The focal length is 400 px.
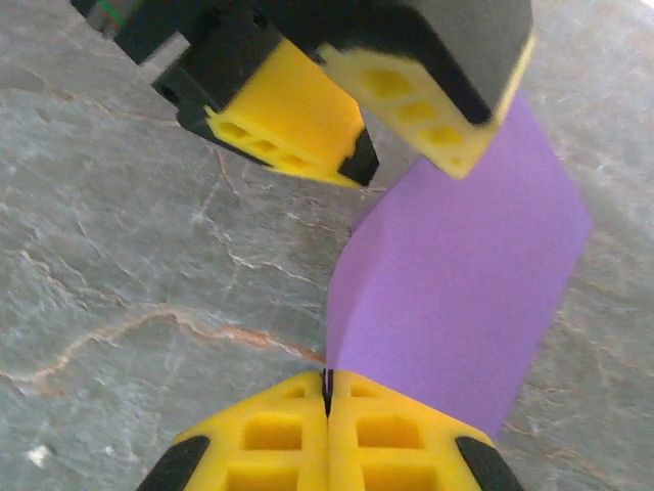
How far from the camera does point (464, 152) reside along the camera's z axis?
4.17 inches

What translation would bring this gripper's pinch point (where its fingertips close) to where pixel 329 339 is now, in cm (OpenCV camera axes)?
(-0.1, 0.2, 6.0)

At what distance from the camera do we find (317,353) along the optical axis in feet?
0.49

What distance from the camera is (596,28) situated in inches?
13.85

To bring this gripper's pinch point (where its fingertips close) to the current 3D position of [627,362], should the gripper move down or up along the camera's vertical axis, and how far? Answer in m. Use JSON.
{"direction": "down", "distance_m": 0.020}

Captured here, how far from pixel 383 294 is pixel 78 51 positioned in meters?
0.19

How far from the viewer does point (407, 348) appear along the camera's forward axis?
0.507 ft

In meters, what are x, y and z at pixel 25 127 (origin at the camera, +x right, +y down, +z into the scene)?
(-0.130, -0.049, 0.167)

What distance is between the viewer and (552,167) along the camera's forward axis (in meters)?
0.23

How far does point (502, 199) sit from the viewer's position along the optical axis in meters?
0.20

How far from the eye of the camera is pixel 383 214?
7.20 inches

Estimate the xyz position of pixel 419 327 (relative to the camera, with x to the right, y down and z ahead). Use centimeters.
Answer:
(3.5, 3.4, 15.9)

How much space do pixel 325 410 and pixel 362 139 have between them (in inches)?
4.15

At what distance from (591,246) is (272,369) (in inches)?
7.13

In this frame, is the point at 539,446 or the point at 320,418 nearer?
the point at 320,418

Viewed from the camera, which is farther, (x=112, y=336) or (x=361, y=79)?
(x=112, y=336)

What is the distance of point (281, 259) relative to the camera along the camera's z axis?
16.5 cm

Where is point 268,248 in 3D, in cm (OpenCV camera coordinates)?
(-2.6, 0.2, 16.7)

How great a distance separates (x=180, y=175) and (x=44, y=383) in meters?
0.09

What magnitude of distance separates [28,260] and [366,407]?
5.35 inches

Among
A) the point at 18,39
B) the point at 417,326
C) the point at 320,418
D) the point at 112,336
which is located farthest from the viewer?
the point at 18,39

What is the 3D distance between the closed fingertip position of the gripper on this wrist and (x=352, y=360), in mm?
58

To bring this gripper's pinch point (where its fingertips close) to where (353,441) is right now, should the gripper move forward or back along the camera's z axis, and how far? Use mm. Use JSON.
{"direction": "back", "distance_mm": 30}

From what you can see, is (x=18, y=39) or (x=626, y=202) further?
(x=626, y=202)

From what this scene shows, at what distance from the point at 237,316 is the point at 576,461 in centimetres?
14.2

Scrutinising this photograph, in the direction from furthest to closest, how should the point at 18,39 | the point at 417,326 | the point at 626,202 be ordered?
the point at 626,202
the point at 18,39
the point at 417,326

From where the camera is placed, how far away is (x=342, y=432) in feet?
0.21
